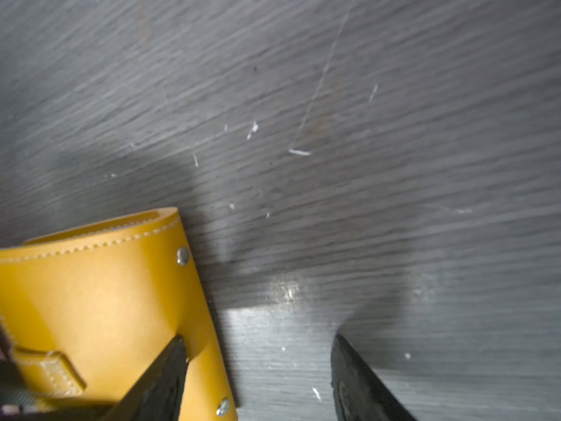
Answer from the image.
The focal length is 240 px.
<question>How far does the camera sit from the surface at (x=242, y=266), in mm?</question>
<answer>97</answer>
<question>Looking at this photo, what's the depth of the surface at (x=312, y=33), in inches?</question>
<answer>2.8</answer>
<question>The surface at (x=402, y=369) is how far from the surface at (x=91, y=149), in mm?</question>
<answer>154</answer>
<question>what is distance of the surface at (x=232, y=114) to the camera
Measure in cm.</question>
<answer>8.2</answer>
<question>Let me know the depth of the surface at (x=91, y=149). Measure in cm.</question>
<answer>9.9</answer>
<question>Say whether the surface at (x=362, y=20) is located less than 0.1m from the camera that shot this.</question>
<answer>Yes.</answer>
